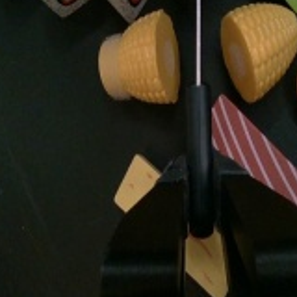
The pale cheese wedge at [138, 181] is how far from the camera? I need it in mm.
182
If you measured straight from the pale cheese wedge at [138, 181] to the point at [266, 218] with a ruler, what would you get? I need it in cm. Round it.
11
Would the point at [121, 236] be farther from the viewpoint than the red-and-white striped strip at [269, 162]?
nope
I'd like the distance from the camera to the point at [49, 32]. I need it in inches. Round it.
9
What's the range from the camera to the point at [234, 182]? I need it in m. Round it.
0.10
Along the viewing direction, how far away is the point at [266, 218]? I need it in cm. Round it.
8
